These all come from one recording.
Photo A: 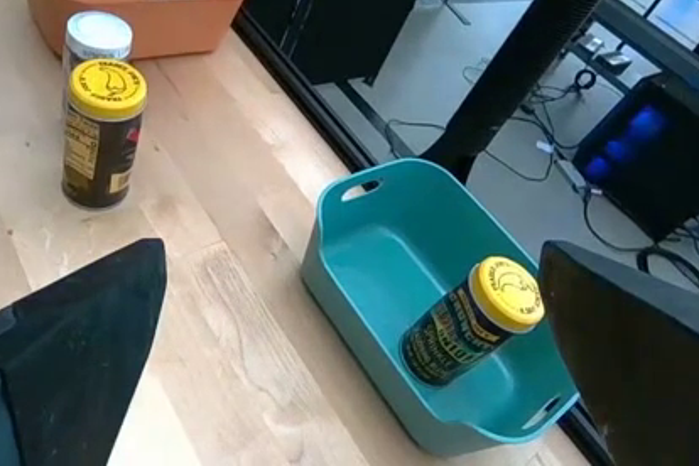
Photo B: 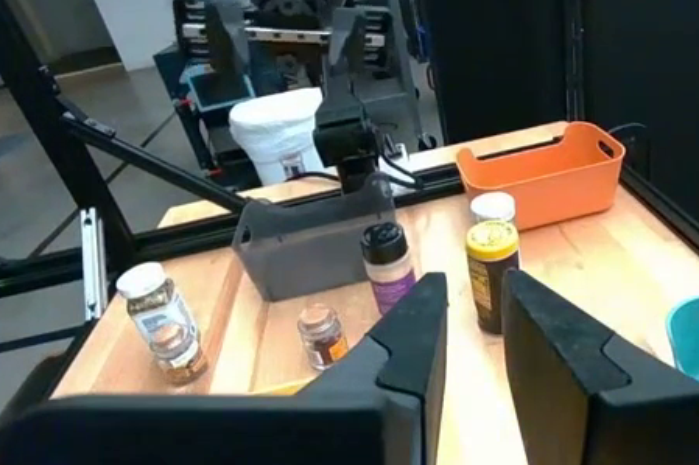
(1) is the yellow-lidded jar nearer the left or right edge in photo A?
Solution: Right
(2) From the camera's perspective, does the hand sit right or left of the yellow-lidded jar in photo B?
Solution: Left
